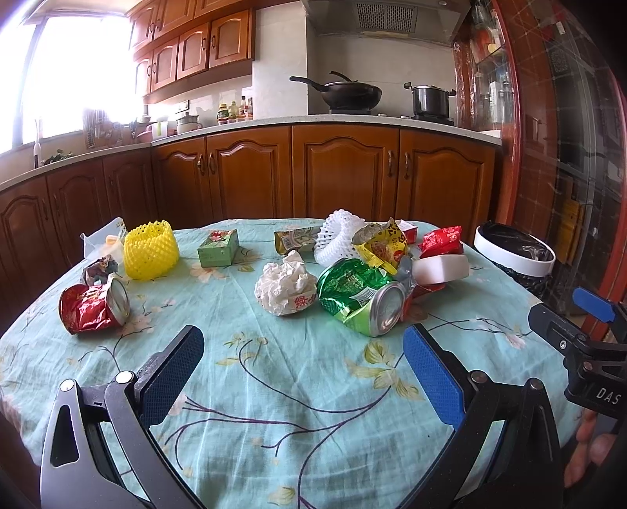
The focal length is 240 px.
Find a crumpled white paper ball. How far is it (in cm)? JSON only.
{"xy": [285, 290], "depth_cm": 23.5}
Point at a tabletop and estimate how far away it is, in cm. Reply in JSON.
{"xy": [274, 392], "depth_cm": 15.8}
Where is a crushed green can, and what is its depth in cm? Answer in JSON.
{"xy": [361, 304], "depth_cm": 21.7}
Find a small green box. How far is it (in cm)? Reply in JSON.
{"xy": [218, 248], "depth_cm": 33.6}
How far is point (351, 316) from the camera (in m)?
0.206
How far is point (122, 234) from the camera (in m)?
0.315
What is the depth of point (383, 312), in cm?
20.1
